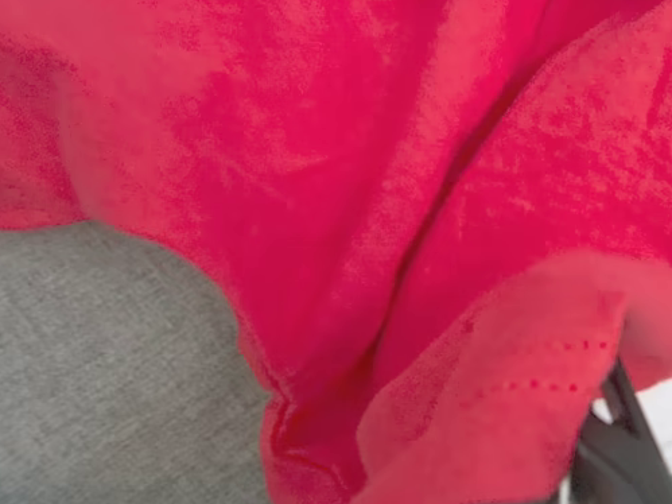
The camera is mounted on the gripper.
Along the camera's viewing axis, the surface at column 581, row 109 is 0.15m out.
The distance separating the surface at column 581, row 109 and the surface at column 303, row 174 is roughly 0.07m.
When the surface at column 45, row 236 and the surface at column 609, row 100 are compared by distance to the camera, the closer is the surface at column 609, row 100.
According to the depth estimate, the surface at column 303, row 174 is 0.16m from the camera.
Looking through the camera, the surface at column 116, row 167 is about 0.15m away.
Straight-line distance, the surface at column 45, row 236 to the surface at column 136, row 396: 0.04m.
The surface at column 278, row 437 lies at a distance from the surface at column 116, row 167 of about 0.07m.
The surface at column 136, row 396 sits 0.17m from the camera.
